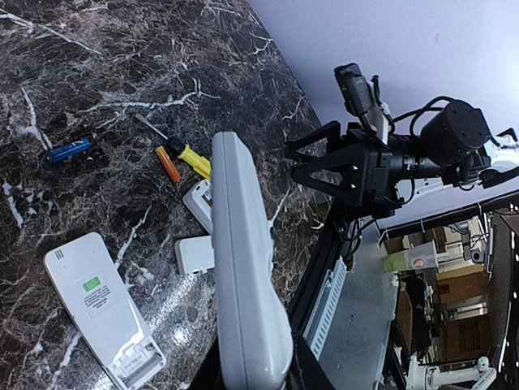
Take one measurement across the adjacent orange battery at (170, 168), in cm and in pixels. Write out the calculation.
Actual span ~ 4.4 cm
Edges: (158, 147), (178, 181)
Apparent span = sqrt((178 - 158)**2 + (181 - 147)**2) = 39 px
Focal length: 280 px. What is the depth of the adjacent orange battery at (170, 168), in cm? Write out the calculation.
Distance = focal length * actual span / apparent span = 280 * 4.4 / 39 = 31.6 cm
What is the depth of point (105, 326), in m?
0.18
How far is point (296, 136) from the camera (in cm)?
57.0
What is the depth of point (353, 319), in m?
0.55
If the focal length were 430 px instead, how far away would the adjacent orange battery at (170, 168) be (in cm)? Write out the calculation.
Distance = focal length * actual span / apparent span = 430 * 4.4 / 39 = 48.5 cm
